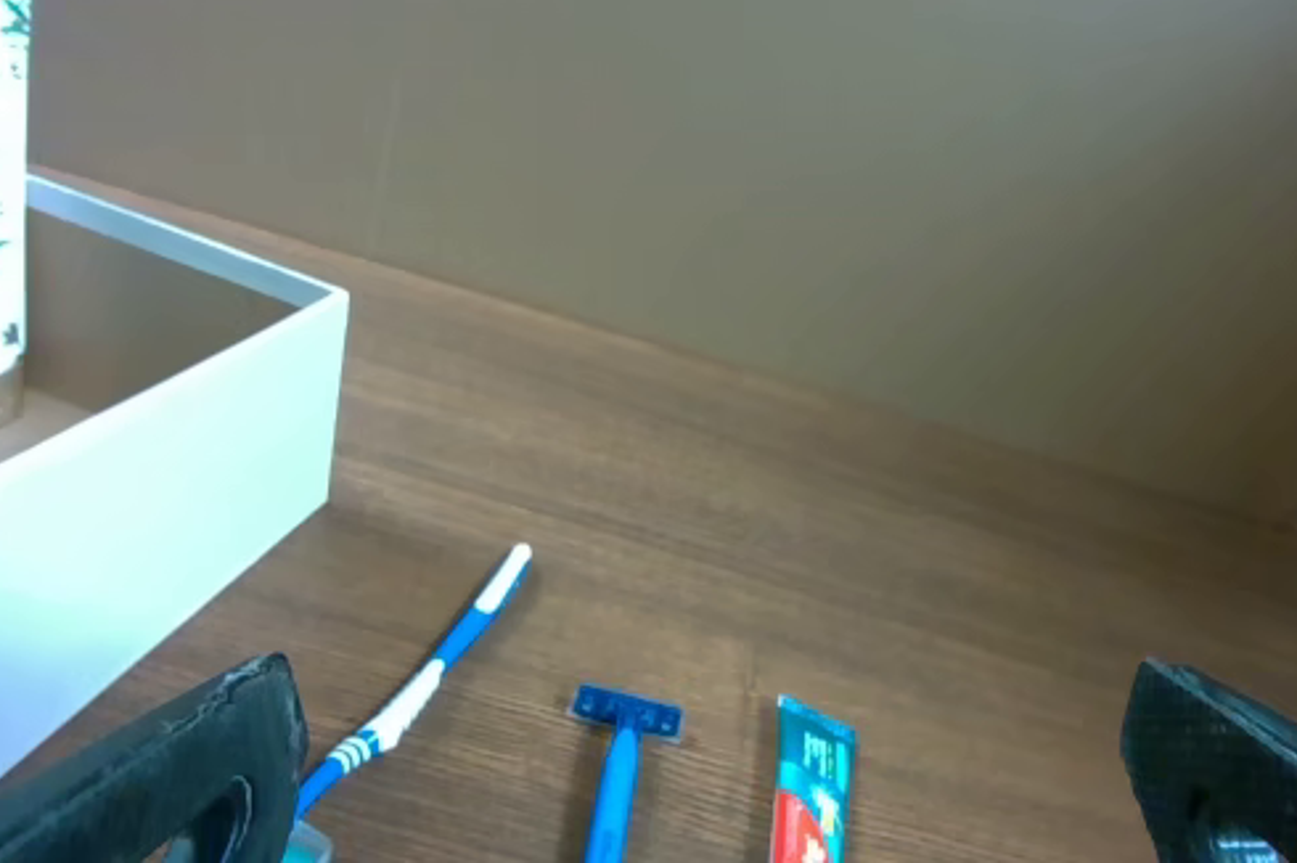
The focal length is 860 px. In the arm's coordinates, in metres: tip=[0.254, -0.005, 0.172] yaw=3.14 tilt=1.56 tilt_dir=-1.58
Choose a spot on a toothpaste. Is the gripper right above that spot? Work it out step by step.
Toothpaste: pixel (808, 798)
Where the gripper would land: below the image
Error right in the image ≈ 0.080 m
Error up in the image ≈ 0.137 m
Image right, in the arm's axes = (cos(yaw), sin(yaw)) = (cos(3.14), sin(3.14)) = (-1.000, 0.002)
Image up, in the arm's axes = (-sin(yaw), cos(yaw)) = (-0.002, -1.000)
Move = error right × image right + error up × image up = 0.080 × (-1.000, 0.002) + 0.137 × (-0.002, -1.000) = (-0.080, -0.137) m
New position = tip + move = (0.254, -0.005) + (-0.080, -0.137) = (0.174, -0.142) m
Length of the move = √((-0.080)² + (-0.137)²) = 0.159 m
Lined up (within 0.02 m)? 0.159 ≥ 0.02, so no
